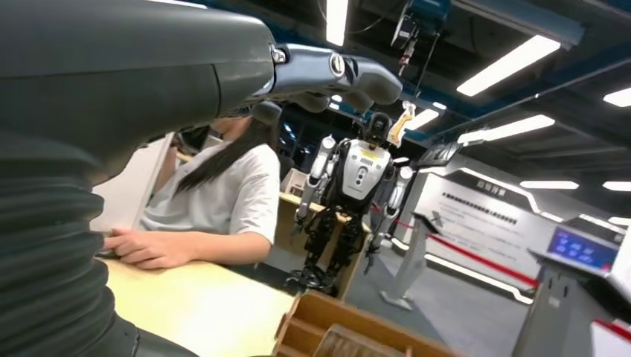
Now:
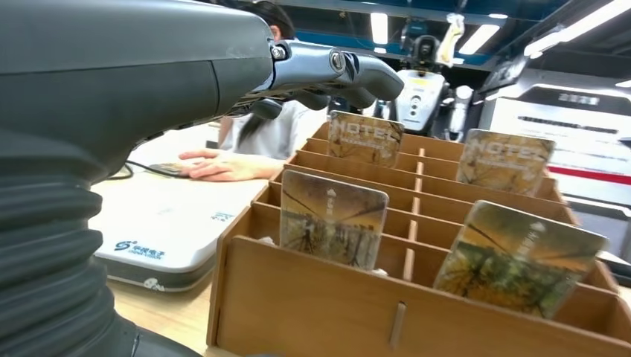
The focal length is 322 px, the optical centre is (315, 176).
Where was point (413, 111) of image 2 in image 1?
[358, 180]
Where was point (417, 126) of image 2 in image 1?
[360, 195]
